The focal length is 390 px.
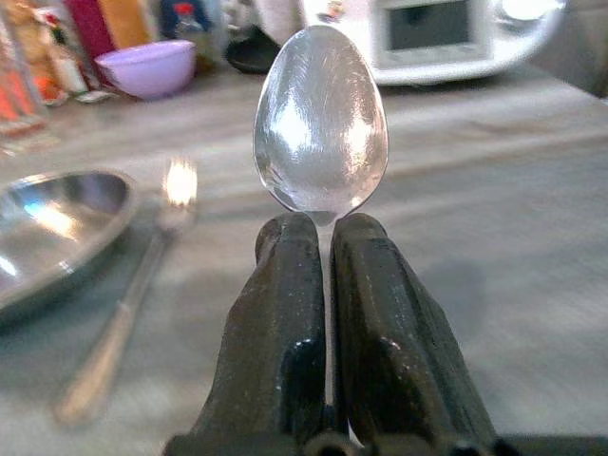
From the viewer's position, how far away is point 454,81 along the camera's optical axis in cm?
42.8

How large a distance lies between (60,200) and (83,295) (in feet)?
0.322

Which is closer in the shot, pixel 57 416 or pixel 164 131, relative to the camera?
pixel 57 416

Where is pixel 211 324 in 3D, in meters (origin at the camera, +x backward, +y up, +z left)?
(-0.173, -0.046, 0.041)

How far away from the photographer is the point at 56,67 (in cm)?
65.5

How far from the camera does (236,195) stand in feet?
0.915

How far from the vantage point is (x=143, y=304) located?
0.192 metres

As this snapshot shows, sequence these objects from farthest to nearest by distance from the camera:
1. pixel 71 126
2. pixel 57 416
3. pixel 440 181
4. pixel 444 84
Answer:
pixel 71 126 → pixel 444 84 → pixel 440 181 → pixel 57 416

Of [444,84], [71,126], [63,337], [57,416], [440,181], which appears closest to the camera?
[57,416]

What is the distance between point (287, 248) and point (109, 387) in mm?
121

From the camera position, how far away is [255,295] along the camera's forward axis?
0.067 metres

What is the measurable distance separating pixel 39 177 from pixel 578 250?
0.332m

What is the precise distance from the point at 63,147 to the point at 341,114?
1.491 ft

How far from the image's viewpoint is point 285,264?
0.072m

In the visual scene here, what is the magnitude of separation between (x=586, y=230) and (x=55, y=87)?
789 mm

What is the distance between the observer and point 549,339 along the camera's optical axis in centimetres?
13.8

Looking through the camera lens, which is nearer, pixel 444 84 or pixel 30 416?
pixel 30 416

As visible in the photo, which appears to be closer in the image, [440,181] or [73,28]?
[440,181]

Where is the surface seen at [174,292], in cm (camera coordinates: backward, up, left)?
(-19.7, -3.6, 6.5)

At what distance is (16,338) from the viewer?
0.607 ft

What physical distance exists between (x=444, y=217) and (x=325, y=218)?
11.3 cm

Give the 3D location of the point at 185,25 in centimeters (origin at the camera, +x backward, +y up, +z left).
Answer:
(-63.7, 32.7, 19.3)

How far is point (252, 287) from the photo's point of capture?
7.0 cm
